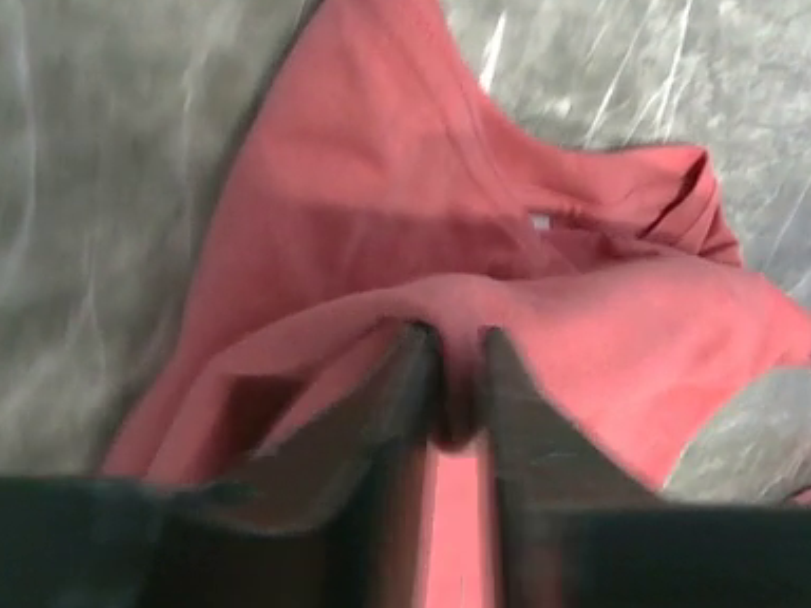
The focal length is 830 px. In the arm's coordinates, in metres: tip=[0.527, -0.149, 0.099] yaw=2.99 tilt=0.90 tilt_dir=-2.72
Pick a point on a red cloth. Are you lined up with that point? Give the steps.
Red cloth: pixel (431, 195)
Going straight down, the gripper lands at: (435, 329)
Error right in the image ≈ 0.052 m
Error up in the image ≈ -0.004 m
Image right, in the arm's axes = (cos(yaw), sin(yaw)) = (cos(2.99), sin(2.99)) = (-0.989, 0.151)
Image up, in the arm's axes = (-sin(yaw), cos(yaw)) = (-0.151, -0.989)
Move = error right · image right + error up · image up = 0.052 · (-0.989, 0.151) + (-0.004) · (-0.151, -0.989) = (-0.051, 0.012) m
Goal = tip + move = (0.527, -0.149) + (-0.051, 0.012) = (0.476, -0.137) m
Distance to move = √((-0.051)² + 0.012²) = 0.052 m
Lined up (within 0.02 m)? 0.052 ≥ 0.02, so no
